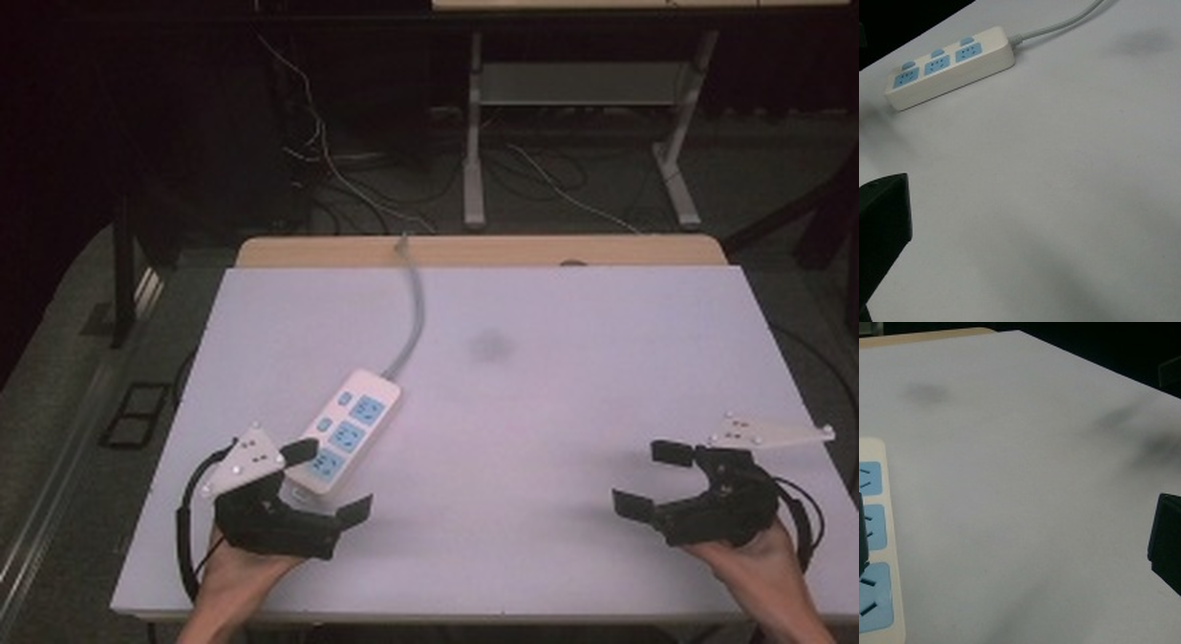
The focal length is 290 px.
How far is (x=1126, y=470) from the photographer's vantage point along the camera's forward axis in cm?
33.2

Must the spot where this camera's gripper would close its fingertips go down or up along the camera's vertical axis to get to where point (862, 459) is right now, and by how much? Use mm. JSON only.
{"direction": "up", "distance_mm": 25}

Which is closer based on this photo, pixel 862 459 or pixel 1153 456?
pixel 862 459

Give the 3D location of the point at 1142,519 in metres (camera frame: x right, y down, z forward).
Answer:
(0.109, 0.033, 0.278)

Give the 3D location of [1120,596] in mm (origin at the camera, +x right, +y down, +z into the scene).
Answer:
(68, 78, 211)

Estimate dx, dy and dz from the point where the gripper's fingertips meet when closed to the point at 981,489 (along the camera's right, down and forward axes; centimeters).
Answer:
(-2.8, -0.2, 13.8)

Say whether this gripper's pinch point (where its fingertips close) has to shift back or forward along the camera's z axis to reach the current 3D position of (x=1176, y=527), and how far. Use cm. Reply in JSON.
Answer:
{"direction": "back", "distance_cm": 3.1}

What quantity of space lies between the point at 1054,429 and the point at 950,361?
0.20m

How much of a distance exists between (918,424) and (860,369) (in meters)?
0.14

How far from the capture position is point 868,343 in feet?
1.36

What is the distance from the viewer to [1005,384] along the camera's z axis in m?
0.42

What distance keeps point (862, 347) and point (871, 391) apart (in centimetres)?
13.5

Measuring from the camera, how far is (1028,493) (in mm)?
264

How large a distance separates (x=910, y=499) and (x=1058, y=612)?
0.13m

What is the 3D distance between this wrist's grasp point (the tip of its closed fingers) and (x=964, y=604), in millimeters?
95

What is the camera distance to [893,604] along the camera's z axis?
0.14 metres

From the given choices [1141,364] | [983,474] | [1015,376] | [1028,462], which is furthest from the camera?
[1141,364]

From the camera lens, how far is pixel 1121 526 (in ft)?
0.87

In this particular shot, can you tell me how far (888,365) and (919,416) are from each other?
0.425ft

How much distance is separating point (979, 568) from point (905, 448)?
0.14 m

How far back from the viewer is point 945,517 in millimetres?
219

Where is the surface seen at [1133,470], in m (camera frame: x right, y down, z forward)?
(0.122, -0.014, 0.336)

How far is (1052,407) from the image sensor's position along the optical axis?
0.40 m

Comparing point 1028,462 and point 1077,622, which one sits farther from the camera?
point 1028,462

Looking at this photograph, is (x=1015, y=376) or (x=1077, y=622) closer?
(x=1077, y=622)

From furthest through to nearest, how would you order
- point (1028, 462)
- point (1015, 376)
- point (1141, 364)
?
1. point (1141, 364)
2. point (1015, 376)
3. point (1028, 462)

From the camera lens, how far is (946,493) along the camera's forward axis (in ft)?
0.78
